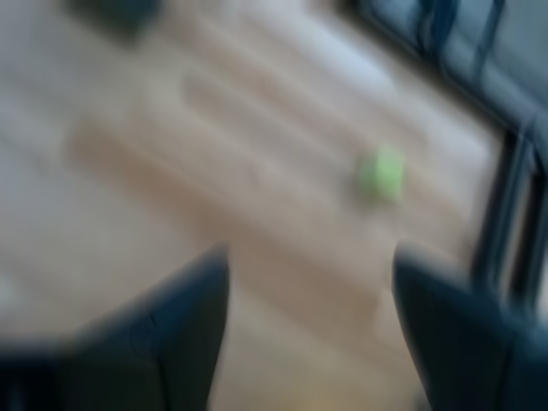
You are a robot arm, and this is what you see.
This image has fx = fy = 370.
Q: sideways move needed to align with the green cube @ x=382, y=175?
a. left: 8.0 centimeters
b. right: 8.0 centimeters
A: b
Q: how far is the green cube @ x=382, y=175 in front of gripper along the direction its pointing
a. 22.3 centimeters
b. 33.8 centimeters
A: a
